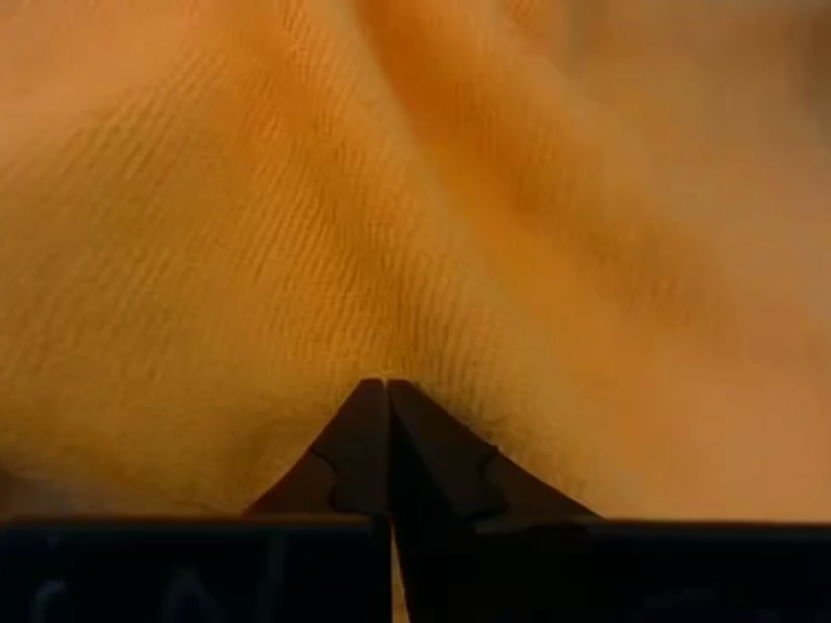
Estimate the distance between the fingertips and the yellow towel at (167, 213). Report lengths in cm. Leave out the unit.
5.8
